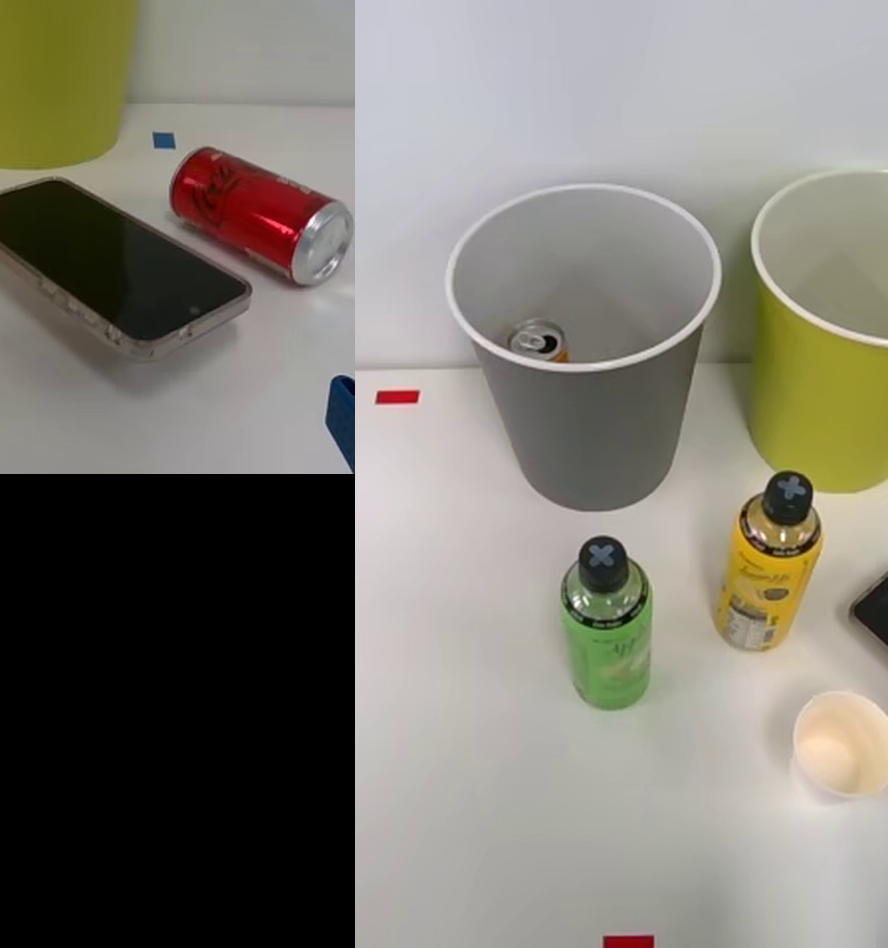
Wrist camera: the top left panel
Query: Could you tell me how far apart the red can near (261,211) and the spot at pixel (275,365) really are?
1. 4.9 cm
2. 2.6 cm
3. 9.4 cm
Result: 3
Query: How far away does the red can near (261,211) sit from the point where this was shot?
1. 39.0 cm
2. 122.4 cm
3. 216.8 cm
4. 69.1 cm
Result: 1
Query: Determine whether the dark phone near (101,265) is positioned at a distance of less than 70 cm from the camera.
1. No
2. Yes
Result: 2
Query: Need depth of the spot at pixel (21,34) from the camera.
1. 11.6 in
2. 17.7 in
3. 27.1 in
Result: 2
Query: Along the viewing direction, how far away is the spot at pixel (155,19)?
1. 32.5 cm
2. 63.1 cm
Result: 2
